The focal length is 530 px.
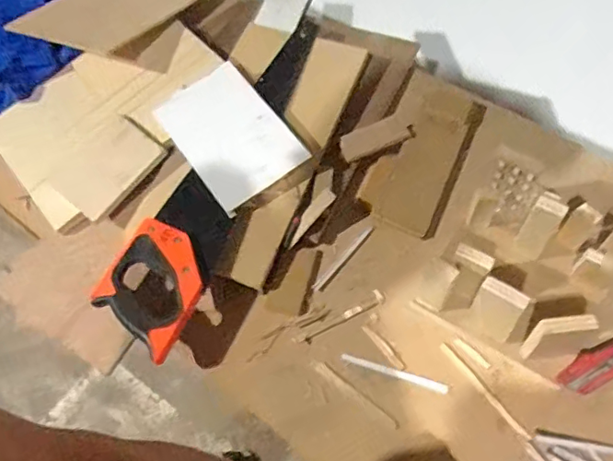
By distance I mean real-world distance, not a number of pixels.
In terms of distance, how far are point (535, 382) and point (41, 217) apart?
60.3 cm

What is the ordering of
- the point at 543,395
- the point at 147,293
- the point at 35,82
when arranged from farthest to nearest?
the point at 35,82
the point at 147,293
the point at 543,395

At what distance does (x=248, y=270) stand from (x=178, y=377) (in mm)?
762

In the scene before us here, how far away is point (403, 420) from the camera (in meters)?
0.55

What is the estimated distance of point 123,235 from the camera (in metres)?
0.63

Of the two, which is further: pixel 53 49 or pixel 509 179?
pixel 53 49

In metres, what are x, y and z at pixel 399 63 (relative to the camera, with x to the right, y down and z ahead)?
(0.128, -0.231, 0.739)

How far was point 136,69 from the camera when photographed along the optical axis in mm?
672

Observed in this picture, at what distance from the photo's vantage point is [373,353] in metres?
0.58

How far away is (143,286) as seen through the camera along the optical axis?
0.61 m

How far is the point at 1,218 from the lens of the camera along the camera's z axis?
1440mm

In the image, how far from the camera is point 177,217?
0.62 meters

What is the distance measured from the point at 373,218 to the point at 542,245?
0.624 ft

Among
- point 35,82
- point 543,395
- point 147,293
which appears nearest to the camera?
point 543,395

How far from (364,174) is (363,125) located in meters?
0.07

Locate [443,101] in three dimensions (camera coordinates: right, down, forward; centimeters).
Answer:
(17.7, -16.6, 69.0)

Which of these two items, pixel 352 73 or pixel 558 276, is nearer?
pixel 558 276

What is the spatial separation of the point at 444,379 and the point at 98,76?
54.7 cm

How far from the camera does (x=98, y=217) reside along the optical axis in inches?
25.10

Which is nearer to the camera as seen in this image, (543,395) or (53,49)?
(543,395)

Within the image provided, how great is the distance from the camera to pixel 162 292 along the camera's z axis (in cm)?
61.6

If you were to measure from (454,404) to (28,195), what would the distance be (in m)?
0.56

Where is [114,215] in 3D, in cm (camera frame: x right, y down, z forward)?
(-23.3, -1.8, 64.7)
